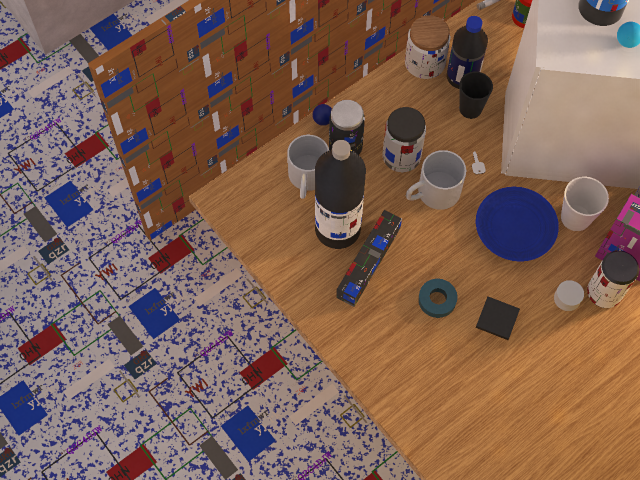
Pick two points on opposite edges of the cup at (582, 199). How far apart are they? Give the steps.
True size ≈ 10.0 cm
Endpoints: (562, 220), (600, 182)
Size in pixels = √((600 - 562)² + (220 - 182)²) = 54 px
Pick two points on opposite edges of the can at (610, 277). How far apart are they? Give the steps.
True size ≈ 6.5 cm
Endpoints: (597, 269), (628, 289)
Size in pixels = √((628 - 597)² + (289 - 269)²) = 37 px
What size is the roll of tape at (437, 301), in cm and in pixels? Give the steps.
True size ≈ 7.3 cm
Endpoints: (437, 279), (437, 317)
Size in pixels = 317 - 279 = 38 px
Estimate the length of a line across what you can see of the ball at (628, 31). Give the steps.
True size ≈ 4.0 cm
Endpoints: (628, 22), (628, 47)
Size in pixels = 47 - 22 = 25 px
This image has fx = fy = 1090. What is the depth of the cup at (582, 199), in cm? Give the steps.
Depth = focal length × true size / size in pixels = 1090 × 10.0 / 54 = 201.9 cm
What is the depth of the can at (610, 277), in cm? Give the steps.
Depth = focal length × true size / size in pixels = 1090 × 6.5 / 37 = 191.5 cm
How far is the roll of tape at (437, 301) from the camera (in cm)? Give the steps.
Depth = focal length × true size / size in pixels = 1090 × 7.3 / 38 = 209.4 cm
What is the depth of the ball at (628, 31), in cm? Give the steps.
Depth = focal length × true size / size in pixels = 1090 × 4.0 / 25 = 174.4 cm
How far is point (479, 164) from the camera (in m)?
2.139
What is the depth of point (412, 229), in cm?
208.4
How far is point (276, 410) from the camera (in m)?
2.622
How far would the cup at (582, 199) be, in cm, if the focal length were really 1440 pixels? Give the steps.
Depth = focal length × true size / size in pixels = 1440 × 10.0 / 54 = 266.7 cm
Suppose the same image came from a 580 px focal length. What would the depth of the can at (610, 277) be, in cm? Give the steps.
Depth = focal length × true size / size in pixels = 580 × 6.5 / 37 = 101.9 cm
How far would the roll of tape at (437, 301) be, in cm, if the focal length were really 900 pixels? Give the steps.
Depth = focal length × true size / size in pixels = 900 × 7.3 / 38 = 172.9 cm
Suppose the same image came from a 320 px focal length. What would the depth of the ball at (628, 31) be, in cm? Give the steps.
Depth = focal length × true size / size in pixels = 320 × 4.0 / 25 = 51.2 cm
